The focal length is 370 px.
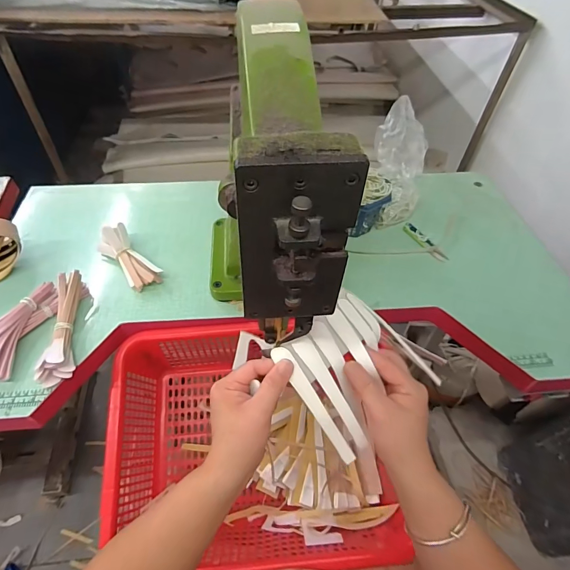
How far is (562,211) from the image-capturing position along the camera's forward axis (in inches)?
47.06

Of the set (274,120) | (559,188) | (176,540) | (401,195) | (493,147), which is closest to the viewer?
(274,120)

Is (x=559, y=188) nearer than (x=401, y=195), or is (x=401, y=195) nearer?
(x=401, y=195)

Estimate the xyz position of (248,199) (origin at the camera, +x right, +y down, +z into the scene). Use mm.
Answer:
(-22, -51, 221)

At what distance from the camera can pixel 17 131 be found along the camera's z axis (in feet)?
4.699

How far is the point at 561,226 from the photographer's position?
120.7 cm

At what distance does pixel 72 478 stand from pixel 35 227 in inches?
29.51

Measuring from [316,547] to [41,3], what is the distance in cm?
146.7

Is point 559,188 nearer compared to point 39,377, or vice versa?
point 39,377

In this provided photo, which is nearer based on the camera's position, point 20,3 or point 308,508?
point 308,508

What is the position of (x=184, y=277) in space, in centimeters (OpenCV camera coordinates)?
(-17.3, -1.3, 62.6)

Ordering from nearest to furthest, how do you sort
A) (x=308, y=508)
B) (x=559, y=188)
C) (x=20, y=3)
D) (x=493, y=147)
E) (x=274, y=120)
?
(x=274, y=120), (x=308, y=508), (x=20, y=3), (x=559, y=188), (x=493, y=147)

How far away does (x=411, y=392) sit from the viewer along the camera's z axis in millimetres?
359

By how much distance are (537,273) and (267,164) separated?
0.613 m

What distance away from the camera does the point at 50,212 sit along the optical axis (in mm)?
700

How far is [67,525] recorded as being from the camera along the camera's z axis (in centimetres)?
97.4

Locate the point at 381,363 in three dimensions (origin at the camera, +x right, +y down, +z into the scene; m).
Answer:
(0.097, 0.079, 0.376)

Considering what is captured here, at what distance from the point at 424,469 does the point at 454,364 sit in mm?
873

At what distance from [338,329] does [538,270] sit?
462mm

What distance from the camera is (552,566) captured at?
869 mm

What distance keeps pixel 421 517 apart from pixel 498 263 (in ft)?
1.539

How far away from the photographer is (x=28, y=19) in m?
1.044

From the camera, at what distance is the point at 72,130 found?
1963mm
